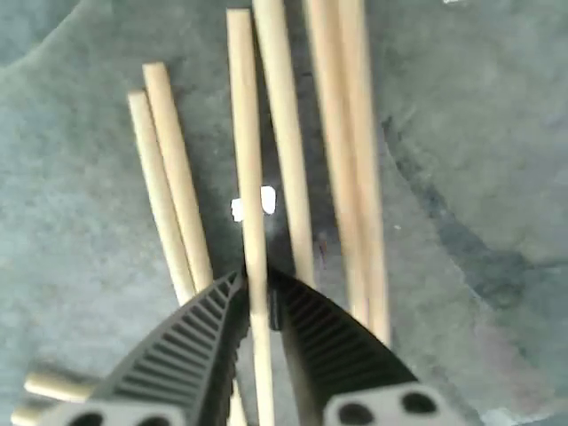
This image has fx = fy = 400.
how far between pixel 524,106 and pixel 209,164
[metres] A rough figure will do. About 0.08 m, straight-line.
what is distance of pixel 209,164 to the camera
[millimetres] Roughly 97 mm.
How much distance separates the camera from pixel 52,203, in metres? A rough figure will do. 0.10 m.
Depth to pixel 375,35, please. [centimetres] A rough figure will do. About 8 cm from the camera.
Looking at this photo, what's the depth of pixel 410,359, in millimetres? About 147 mm.
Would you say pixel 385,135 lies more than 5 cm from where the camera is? yes
